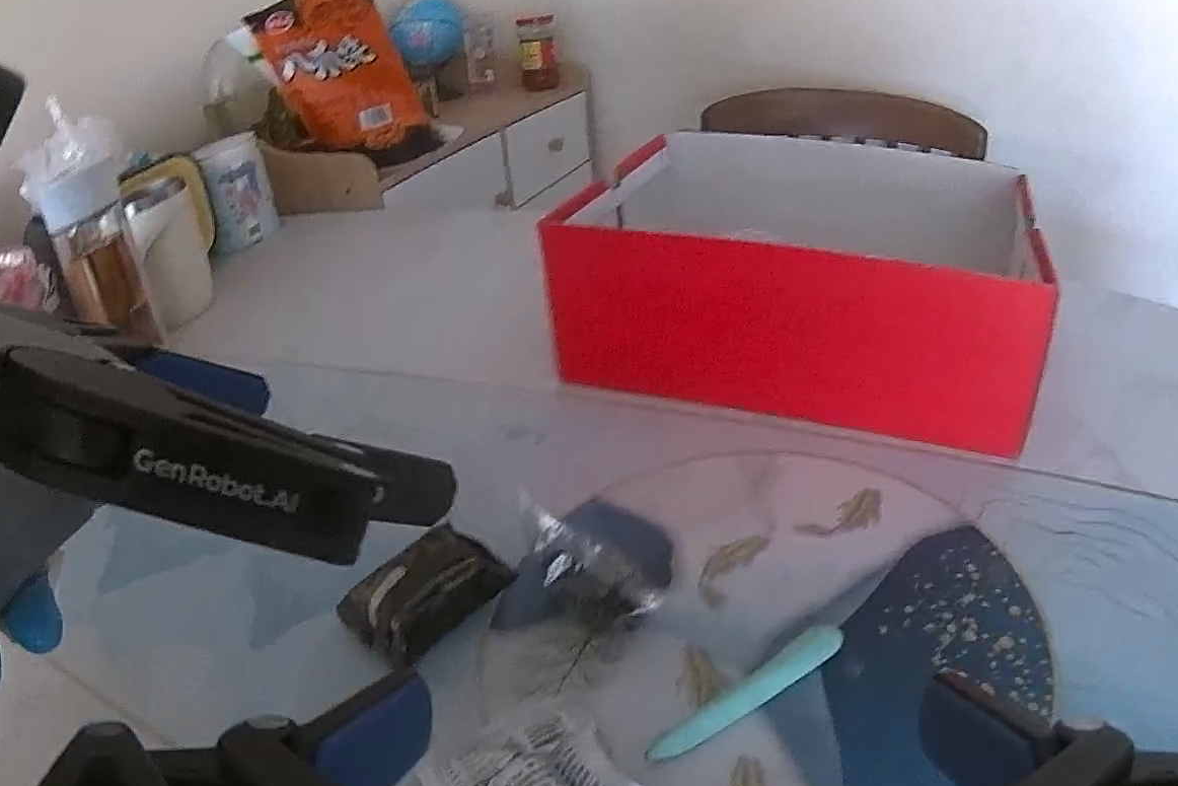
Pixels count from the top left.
What would you say the width of the dark patterned pouch is, in cm?
=> about 4.1 cm
closest to cam between the red box and the dark patterned pouch?
=> the dark patterned pouch
Distance of the mint-green stick seen at (747, 708) relative to the crumpled dark foil wrapper seen at (585, 571), in cm?
=> about 8.3 cm
between the crumpled dark foil wrapper and the jug which is further from camera
=> the jug
